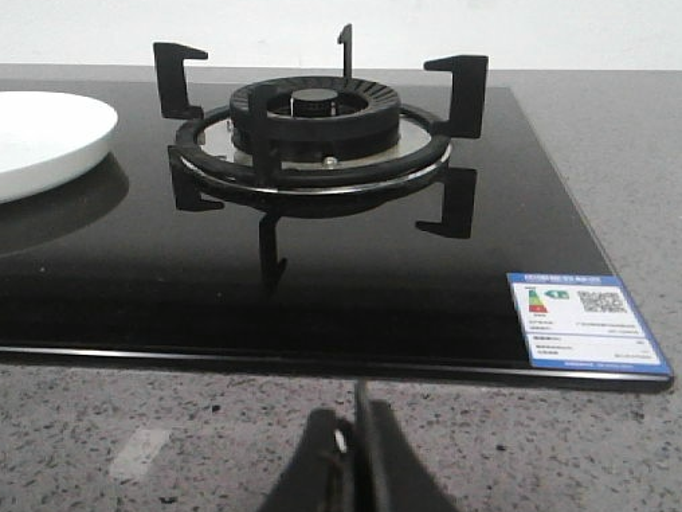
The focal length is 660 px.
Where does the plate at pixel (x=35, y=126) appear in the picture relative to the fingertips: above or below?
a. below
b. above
b
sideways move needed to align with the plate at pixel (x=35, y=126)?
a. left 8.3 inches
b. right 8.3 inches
a
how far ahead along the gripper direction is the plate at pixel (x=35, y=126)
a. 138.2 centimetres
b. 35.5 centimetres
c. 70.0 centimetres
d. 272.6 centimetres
b
